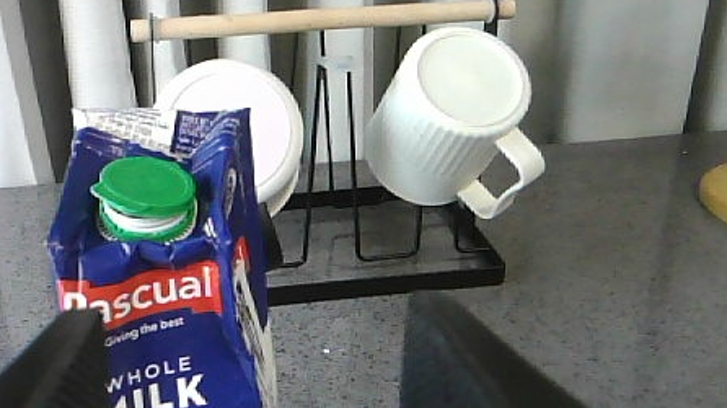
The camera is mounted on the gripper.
Is the cup at pixel (455,103) more than 7in in width?
(A) No (B) Yes
=> A
For this image, determine the depth of the cup at pixel (455,103).
(A) 182.1in (B) 38.5in (C) 83.7in (D) 17.7in
=> D
